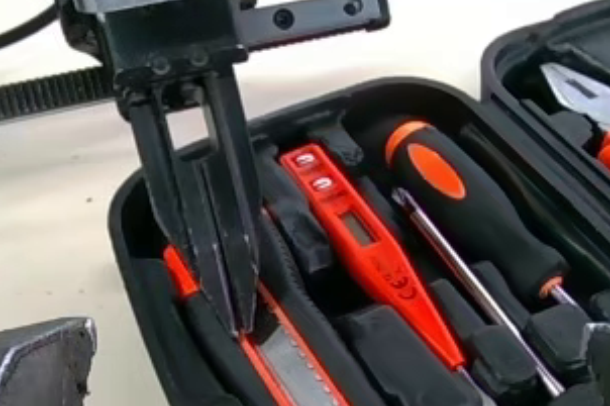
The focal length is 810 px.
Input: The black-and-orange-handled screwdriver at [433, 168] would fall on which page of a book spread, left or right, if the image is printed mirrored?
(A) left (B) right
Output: (A) left
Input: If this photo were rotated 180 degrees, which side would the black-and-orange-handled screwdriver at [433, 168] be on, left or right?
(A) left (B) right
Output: (A) left
